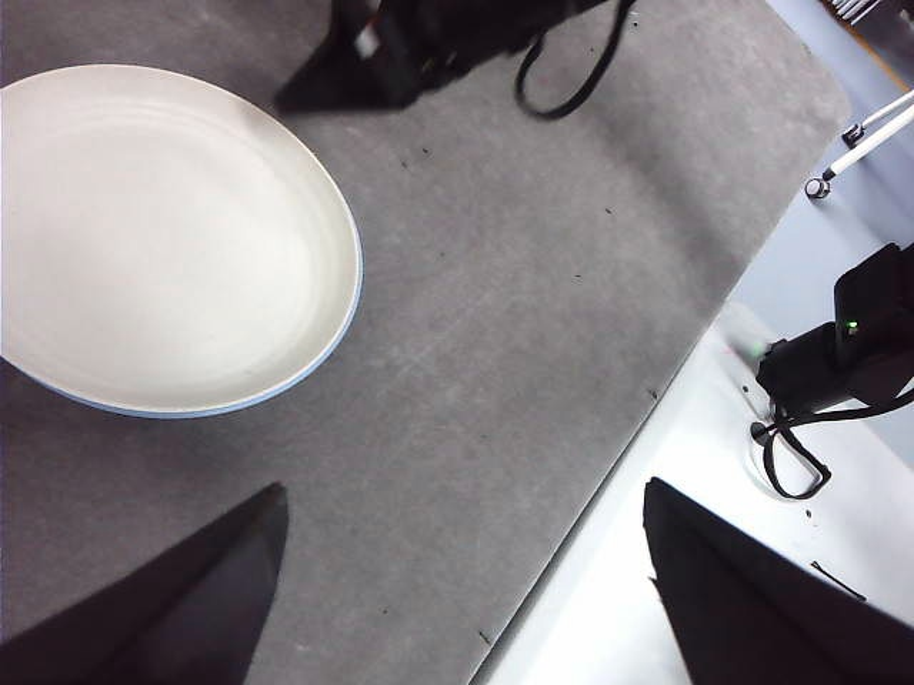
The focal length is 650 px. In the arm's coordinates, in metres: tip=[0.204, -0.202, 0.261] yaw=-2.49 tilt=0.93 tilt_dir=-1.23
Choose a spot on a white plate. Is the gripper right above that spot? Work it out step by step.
White plate: at (159, 236)
Going straight down, the gripper lands at: (284, 628)
Gap right in the picture ≈ -0.093 m
Gap up in the picture ≈ 0.179 m
Picture right, in the arm's axes = (cos(yaw), sin(yaw)) = (cos(-2.49), sin(-2.49)) = (-0.795, -0.606)
Picture up, in the arm's axes = (-sin(yaw), cos(yaw)) = (0.606, -0.795)
Move = gap right × picture right + gap up × picture up = -0.093 × (-0.795, -0.606) + 0.179 × (0.606, -0.795) = (0.182, -0.086) m
Goal = tip + move = (0.204, -0.202) + (0.182, -0.086) = (0.386, -0.288) m
Distance to move = √(0.182² + (-0.086)²) = 0.201 m
Lined up (within 0.02 m)? 0.201 ≥ 0.02, so no
